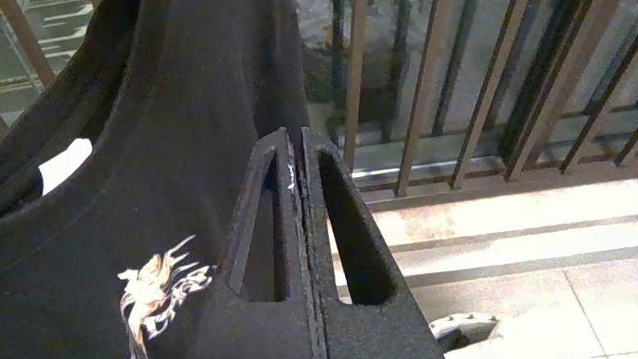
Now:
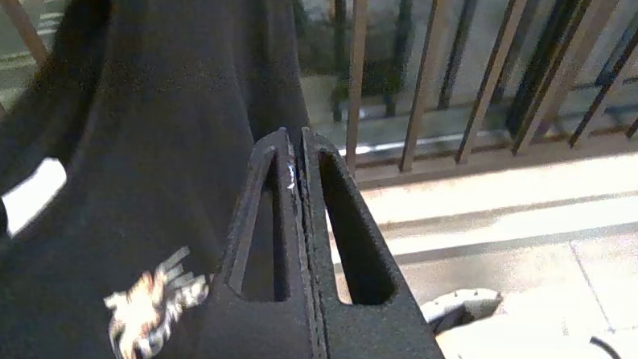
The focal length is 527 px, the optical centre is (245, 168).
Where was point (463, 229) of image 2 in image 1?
[457, 253]
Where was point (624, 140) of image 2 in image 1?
[613, 167]
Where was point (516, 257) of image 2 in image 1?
[509, 282]
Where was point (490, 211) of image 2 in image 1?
[484, 235]
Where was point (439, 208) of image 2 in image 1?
[433, 233]
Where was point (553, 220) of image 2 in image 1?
[545, 245]
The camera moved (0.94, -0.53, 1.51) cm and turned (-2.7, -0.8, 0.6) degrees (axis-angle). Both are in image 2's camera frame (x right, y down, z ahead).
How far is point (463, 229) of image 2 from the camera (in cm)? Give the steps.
Match in image 1: (457, 253)
Lens distortion: small
Corrected for the turn = (457, 253) rotated by (2.7, 0.8, -0.6) degrees = (465, 226)
Shift in y = 226 - 229 = -3 px, too small to triangulate
Depth ≈ 118.6 cm
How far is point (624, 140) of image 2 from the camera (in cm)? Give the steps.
Match in image 1: (613, 167)
Lens distortion: small
Corrected for the turn = (613, 167) rotated by (2.7, 0.8, -0.6) degrees = (624, 138)
Shift in y = 138 - 140 = -2 px, too small to triangulate
Depth ≈ 118.1 cm
